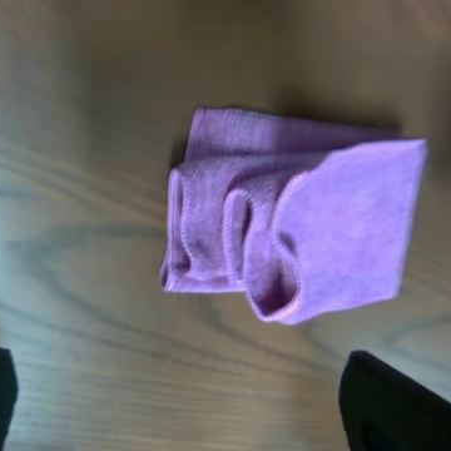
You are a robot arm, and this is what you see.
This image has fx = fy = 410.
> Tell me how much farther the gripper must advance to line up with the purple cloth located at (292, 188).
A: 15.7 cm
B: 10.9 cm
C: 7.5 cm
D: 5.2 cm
A
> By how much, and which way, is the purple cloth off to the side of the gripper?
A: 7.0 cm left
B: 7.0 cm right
B
